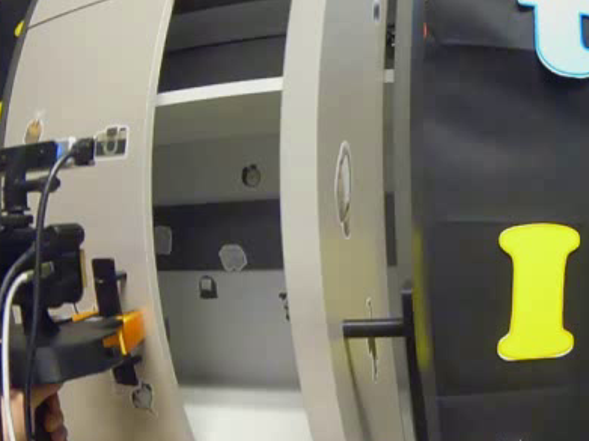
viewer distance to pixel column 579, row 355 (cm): 73.1
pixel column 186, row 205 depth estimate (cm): 75.9
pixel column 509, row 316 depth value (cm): 76.3
